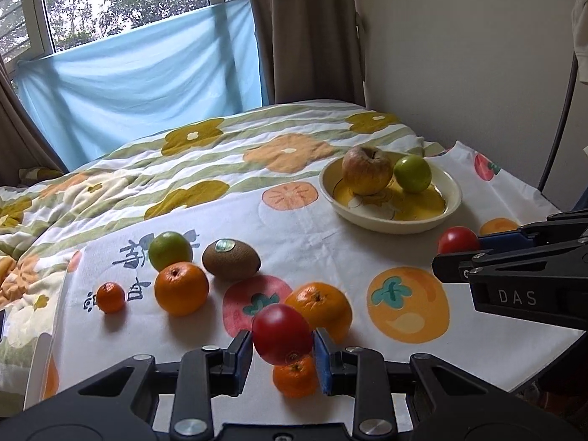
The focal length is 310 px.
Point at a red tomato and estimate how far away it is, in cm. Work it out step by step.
Pixel: (280, 334)
Opposite edges: (267, 306), (294, 361)
Apparent span = √((294 − 267)² + (361 − 306)²) = 61 px
True span ≈ 3.0 cm
Depth = focal length × true span ÷ apparent span = 310 × 3.0 ÷ 61 = 15.2 cm
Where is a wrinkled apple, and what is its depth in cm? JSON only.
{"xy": [367, 167], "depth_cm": 38.1}
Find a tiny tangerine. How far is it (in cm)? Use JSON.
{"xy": [110, 296], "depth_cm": 31.7}
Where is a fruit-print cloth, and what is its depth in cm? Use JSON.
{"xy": [406, 312], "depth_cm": 28.8}
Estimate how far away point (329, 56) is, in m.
1.345
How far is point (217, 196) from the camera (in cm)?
81.8
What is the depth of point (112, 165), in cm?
109.7
